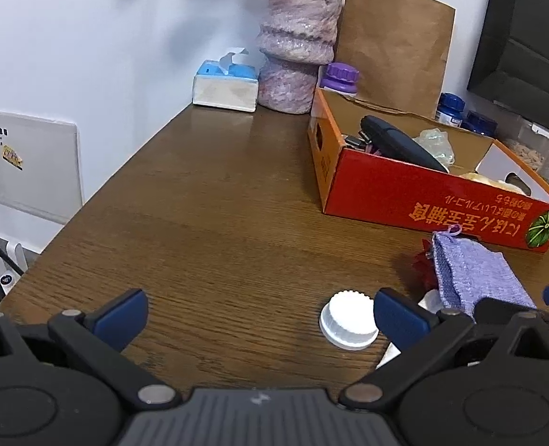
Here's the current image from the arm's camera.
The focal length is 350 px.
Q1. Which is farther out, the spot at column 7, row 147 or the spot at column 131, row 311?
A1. spot at column 7, row 147

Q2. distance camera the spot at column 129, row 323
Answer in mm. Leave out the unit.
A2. 115

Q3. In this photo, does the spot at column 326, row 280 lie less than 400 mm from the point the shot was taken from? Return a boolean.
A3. True

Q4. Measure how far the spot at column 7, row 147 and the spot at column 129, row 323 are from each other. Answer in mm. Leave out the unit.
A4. 1021

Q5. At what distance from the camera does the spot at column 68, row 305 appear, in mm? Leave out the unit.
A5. 194

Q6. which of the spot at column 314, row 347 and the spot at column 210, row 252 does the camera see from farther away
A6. spot at column 210, row 252

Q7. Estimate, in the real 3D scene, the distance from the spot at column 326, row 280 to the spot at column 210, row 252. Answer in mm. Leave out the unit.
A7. 90

